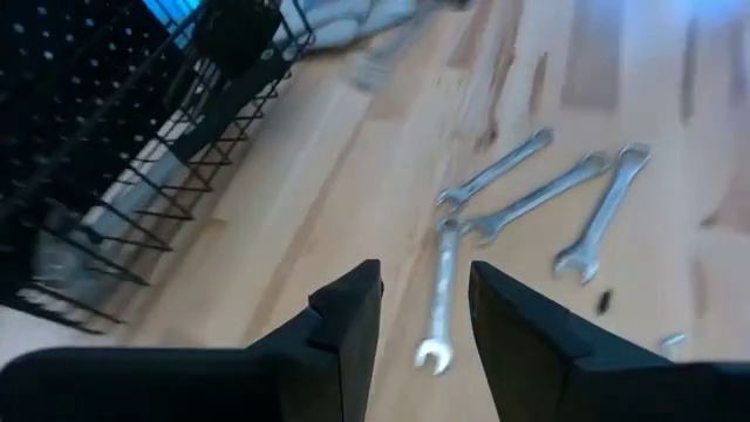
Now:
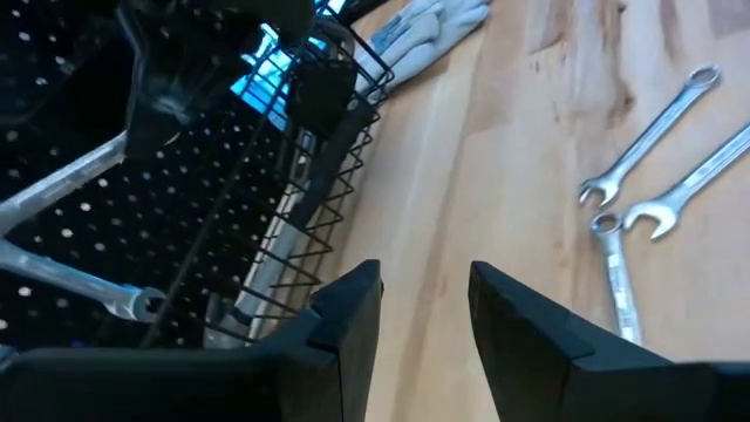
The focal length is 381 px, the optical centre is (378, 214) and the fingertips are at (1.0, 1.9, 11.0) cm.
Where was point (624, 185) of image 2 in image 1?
[470, 201]
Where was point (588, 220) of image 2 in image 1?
[438, 221]
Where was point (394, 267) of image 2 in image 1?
[271, 219]
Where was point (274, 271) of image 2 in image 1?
[143, 197]
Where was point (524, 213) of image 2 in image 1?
[393, 203]
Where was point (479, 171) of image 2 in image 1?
[368, 156]
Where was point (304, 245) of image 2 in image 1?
[182, 178]
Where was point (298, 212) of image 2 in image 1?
[184, 143]
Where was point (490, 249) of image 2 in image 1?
[358, 226]
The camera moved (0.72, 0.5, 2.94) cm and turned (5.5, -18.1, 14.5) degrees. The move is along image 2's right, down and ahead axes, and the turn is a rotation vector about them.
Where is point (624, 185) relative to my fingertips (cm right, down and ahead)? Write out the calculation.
Same point in image 1: (470, 201)
Lens distortion: small, but the point shifts too little to triangulate reliably
Depth ≈ 23.3 cm
Right of the camera ≈ 15.3 cm
Down from the camera ≈ -1.8 cm
Offset = (right, down, depth) − fingertips = (15.3, -1.8, 23.3) − (1.0, 1.9, 11.0) = (14.3, -3.7, 12.3) cm
Between the fingers? no
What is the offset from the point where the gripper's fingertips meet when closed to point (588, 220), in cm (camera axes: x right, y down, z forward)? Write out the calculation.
Same point in image 1: (438, 221)
Lens distortion: small, but the point shifts too little to triangulate reliably
Depth ≈ 23.6 cm
Right of the camera ≈ 13.2 cm
Down from the camera ≈ 0.4 cm
Offset = (right, down, depth) − fingertips = (13.2, 0.4, 23.6) − (1.0, 1.9, 11.0) = (12.2, -1.5, 12.6) cm
Between the fingers? no
